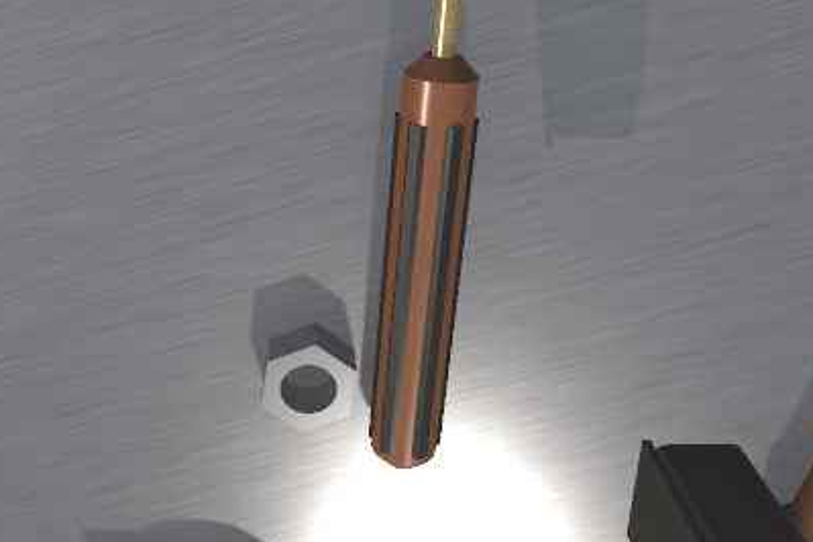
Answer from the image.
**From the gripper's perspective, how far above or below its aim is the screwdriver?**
Around 4.1 cm up, I think.

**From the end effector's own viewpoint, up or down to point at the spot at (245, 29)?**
Shift up, then it points at the spot at (245, 29).

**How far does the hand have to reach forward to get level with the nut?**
3.6 cm along the approach axis.

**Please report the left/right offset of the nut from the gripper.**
Roughly 0.2 cm to the right for the nut.

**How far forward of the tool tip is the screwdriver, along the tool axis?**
2.8 cm in the pointing direction.

